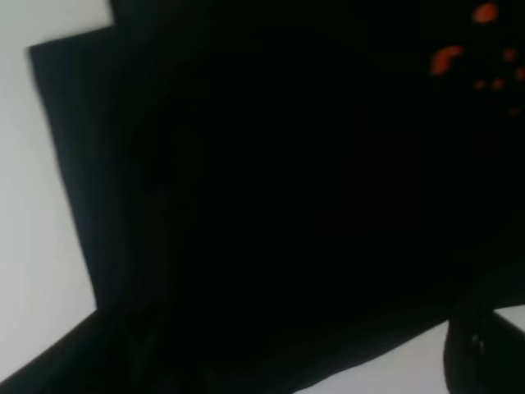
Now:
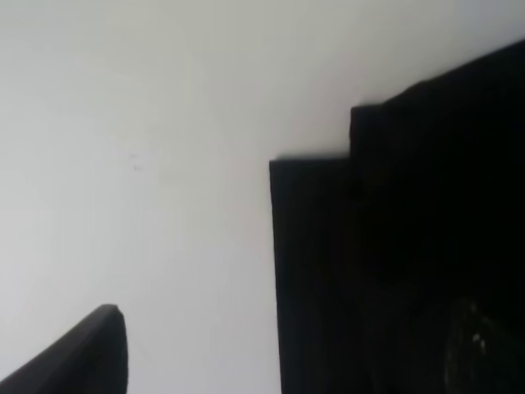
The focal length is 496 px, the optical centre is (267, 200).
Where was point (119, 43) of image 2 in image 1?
out of view
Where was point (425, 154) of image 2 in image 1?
[242, 20]
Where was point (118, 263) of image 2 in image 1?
out of view
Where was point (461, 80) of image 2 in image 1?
out of view
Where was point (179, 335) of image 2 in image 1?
[32, 264]
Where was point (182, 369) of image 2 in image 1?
[44, 301]
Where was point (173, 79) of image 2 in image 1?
out of view
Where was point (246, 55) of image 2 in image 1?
out of view
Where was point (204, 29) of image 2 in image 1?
out of view
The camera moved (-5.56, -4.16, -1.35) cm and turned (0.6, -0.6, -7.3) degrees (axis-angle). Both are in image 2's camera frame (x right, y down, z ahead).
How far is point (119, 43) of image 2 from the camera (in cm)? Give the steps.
Match in image 1: out of view, so can't triangulate
Estimated depth ~ 17.6 cm
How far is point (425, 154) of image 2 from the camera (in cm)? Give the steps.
Match in image 1: (242, 20)
Lens distortion: small
Corrected for the turn = (242, 20) rotated by (-0.6, 0.6, 7.3) degrees = (270, 25)
Parallax in x = 270 - 425 = -155 px
Pixels from centre = 270 - 267 = 3 px
Depth = (focal length * move right - pixels from centre * move ahead) / parallax = (496 * (-5.56) - 3 * (-1.35)) / (-155) = (-2757.76 - (-4.05)) / (-155) = -2753.71 / (-155) = 17.8 cm
